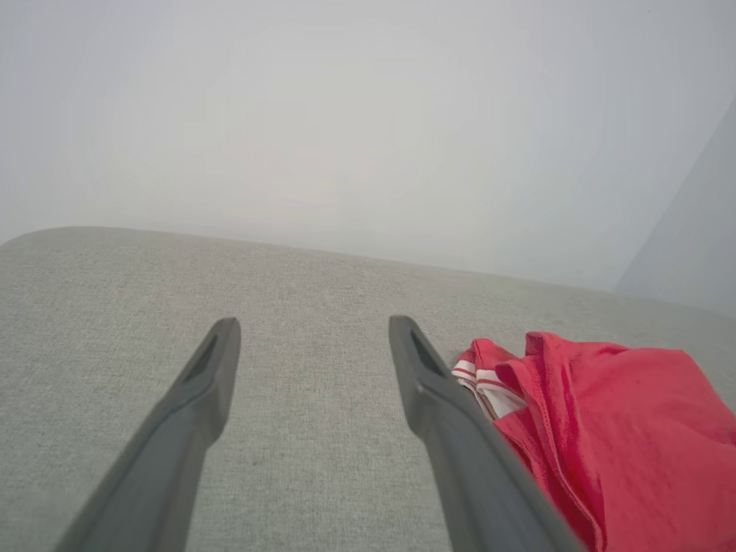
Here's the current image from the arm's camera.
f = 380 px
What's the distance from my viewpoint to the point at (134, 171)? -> 55.3 cm.
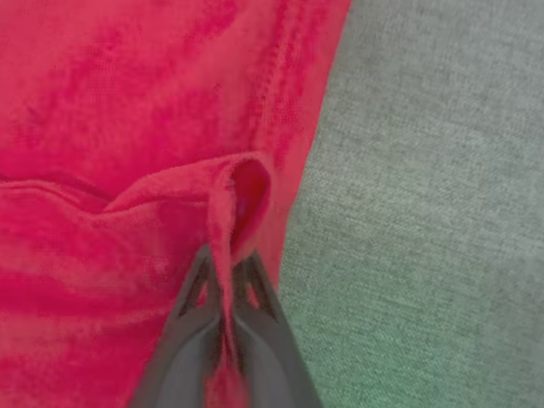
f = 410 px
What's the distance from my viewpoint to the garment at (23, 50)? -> 11.3 cm.
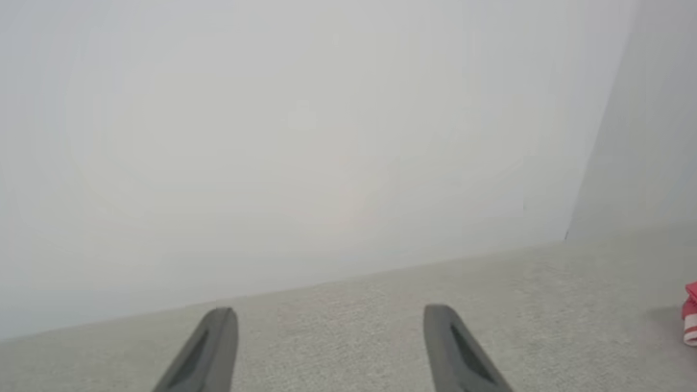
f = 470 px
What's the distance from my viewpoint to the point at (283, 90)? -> 48.0 cm.
